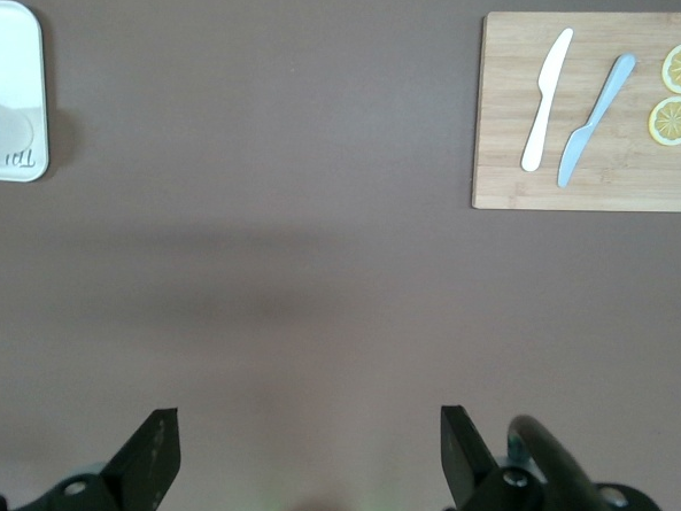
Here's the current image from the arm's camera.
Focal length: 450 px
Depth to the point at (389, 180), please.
58.5 centimeters.
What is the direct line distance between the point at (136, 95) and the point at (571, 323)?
66.2 centimeters.
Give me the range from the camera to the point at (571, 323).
62.0 centimeters.
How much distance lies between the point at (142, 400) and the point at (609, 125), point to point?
74.1 centimeters.
